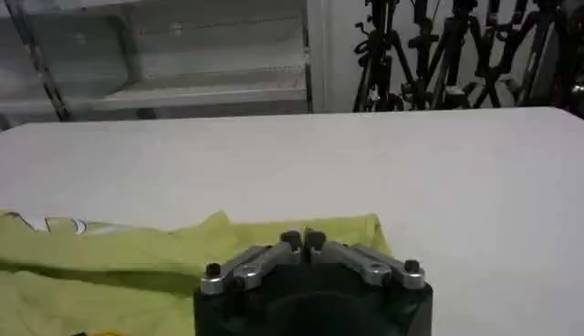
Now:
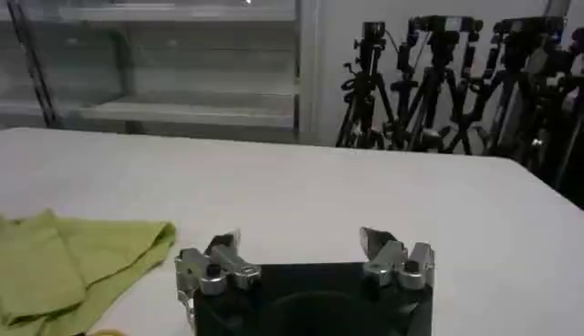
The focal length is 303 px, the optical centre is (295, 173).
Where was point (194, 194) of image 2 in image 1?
[205, 176]
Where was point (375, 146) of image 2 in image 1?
[395, 110]
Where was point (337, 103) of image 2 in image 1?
[350, 71]
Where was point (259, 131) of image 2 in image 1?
[272, 107]
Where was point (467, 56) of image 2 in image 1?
[493, 1]
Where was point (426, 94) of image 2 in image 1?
[448, 48]
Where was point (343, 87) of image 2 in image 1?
[356, 50]
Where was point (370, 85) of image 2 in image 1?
[385, 44]
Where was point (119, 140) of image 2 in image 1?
[126, 127]
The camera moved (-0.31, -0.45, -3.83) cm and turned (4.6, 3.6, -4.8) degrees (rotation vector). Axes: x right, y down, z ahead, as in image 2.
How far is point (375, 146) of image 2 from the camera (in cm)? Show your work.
Match in image 1: (395, 110)
Lens distortion: small
Without the rotation = (395, 110) rotated by (-4.6, -3.6, 4.8) degrees = (377, 143)
Disparity in y = 143 - 146 = -3 px, too small to triangulate
Depth by eye ≈ 120.9 cm
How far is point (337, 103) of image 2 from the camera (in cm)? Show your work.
Match in image 1: (350, 71)
Lens distortion: small
Without the rotation = (350, 71) rotated by (-4.6, -3.6, 4.8) degrees = (337, 102)
Disparity in y = 102 - 103 = -1 px, too small to triangulate
Depth by eye ≈ 156.1 cm
